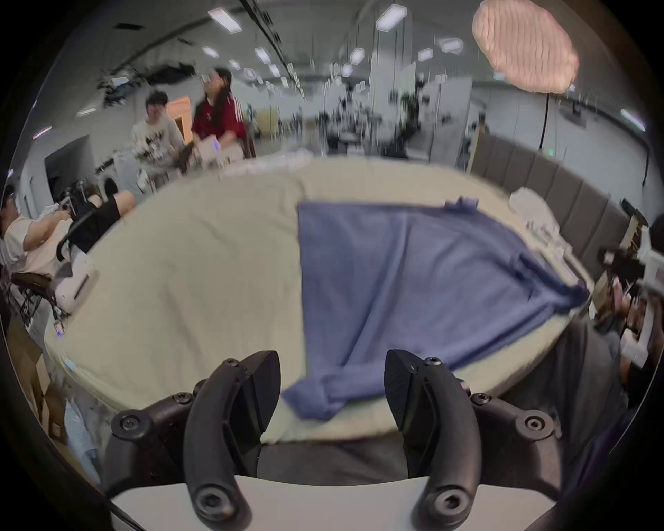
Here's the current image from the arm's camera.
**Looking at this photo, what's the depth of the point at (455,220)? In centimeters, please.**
47.5

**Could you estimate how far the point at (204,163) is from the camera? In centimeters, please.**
94.3

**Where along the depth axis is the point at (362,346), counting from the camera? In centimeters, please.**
21.1

